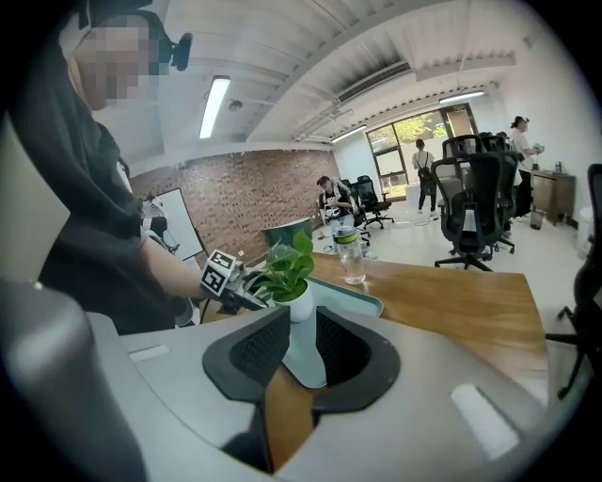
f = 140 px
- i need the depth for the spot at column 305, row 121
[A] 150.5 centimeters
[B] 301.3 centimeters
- B
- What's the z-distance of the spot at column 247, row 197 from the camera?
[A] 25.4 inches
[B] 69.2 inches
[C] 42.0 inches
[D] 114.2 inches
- D
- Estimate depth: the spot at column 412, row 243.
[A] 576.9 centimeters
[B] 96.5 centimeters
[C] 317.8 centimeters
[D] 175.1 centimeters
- D
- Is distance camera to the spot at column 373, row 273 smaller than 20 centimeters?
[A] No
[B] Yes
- A
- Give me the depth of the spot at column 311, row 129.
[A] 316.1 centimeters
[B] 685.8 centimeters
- A
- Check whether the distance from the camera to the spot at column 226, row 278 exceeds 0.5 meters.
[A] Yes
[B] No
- B
